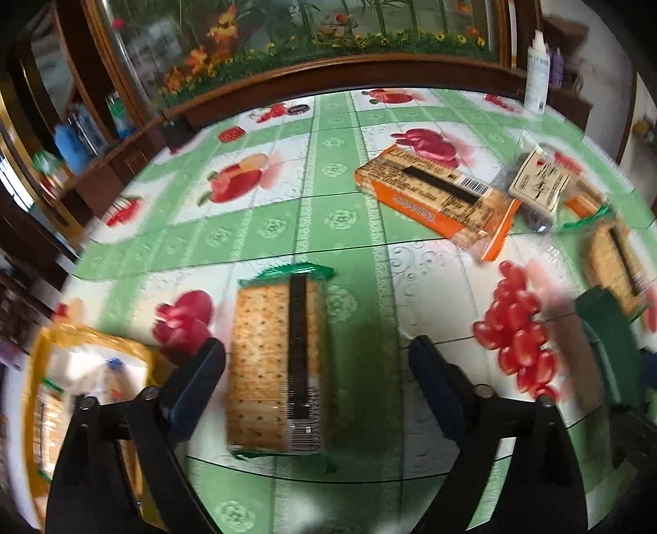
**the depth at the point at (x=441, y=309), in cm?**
Maybe 12.4 centimeters.

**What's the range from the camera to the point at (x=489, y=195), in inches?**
About 5.4 inches from the camera.

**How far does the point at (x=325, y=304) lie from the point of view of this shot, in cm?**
It's 13.9 centimeters away.

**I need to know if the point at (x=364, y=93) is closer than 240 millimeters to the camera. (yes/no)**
no

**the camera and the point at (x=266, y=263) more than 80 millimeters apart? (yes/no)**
yes

